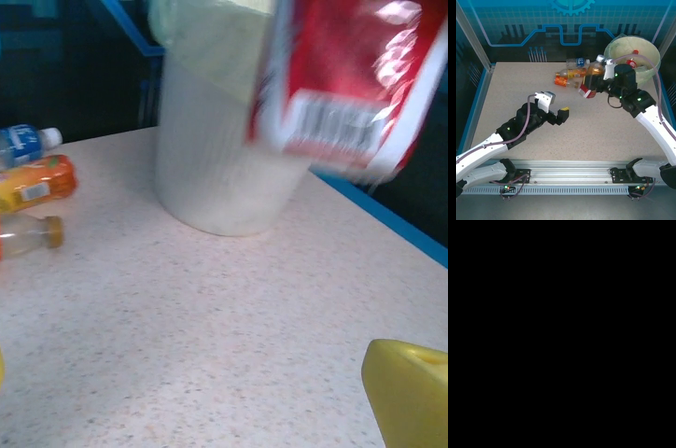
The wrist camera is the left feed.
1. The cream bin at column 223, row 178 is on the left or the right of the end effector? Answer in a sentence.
Relative to my fingers, the cream bin at column 223, row 178 is on my right.
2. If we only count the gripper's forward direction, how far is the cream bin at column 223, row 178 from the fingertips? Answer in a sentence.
Measured along the approach axis, the fingertips are short of the cream bin at column 223, row 178 by 14.9 inches.
